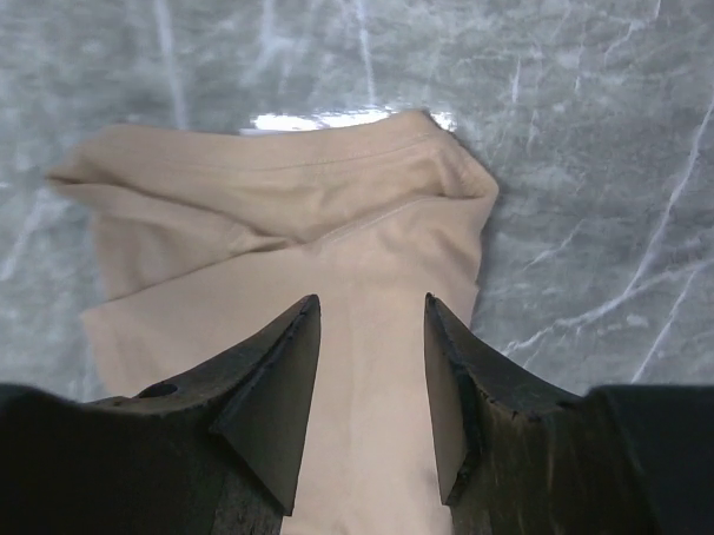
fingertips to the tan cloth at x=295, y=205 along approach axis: 0.089 m
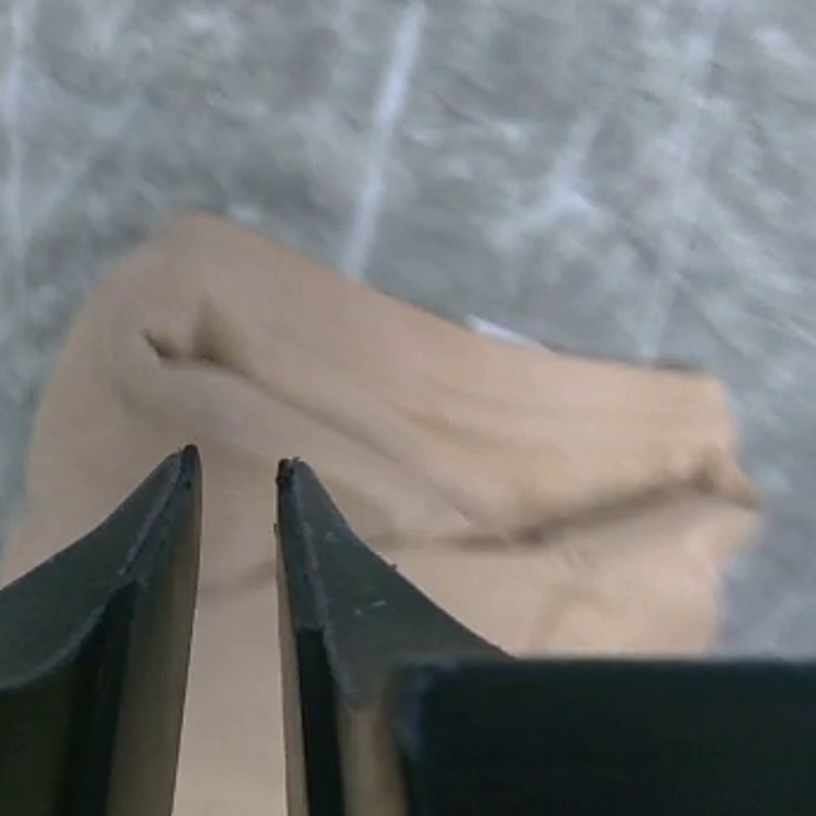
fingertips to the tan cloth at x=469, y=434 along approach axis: 0.075 m
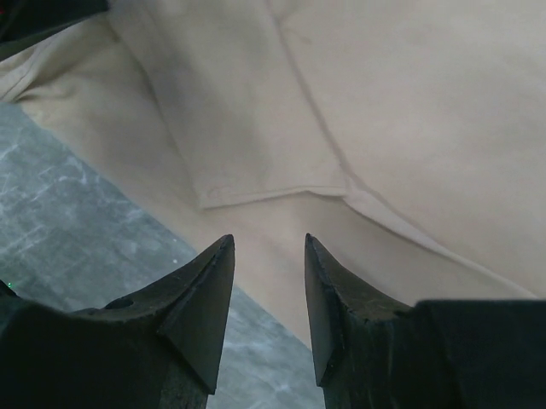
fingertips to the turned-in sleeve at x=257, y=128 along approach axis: 0.101 m
